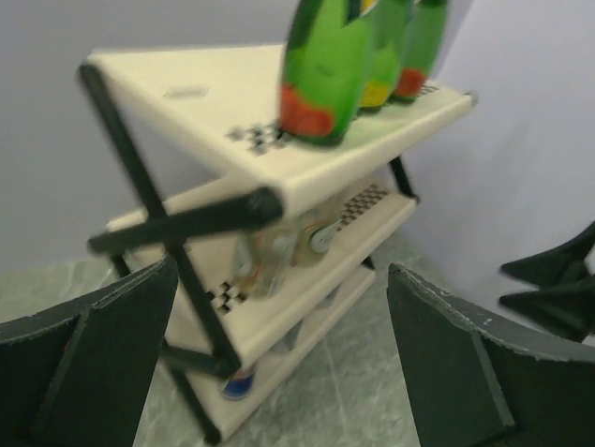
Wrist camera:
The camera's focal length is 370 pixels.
- What's the z-distance of pixel column 294, row 88 from the camera, in centimetres? Round it.
- 27 cm.
- What's the z-distance of pixel column 334, row 307 from the camera, in centimetres? Round it.
- 71 cm.
- What's the z-distance of pixel column 228, row 120 from the camera, in centimetres? Round it.
- 30 cm.
- What's the z-distance of pixel column 159, row 254 from the camera, in centimetres? Round it.
- 45 cm.
- What's the z-distance of pixel column 310, row 280 from the camera, in centimetres? Round it.
- 47 cm.
- What's the z-distance of pixel column 430, row 276 from the camera, in centimetres? Round it.
- 90 cm.
- Give the depth of pixel column 542, row 128 relative to the camera. Measure in centimetres. Round it.
- 70 cm.
- Give the 3D distance separating pixel column 310, row 280 and pixel column 159, row 254. Measure in centimetres. Round it.
- 19 cm.
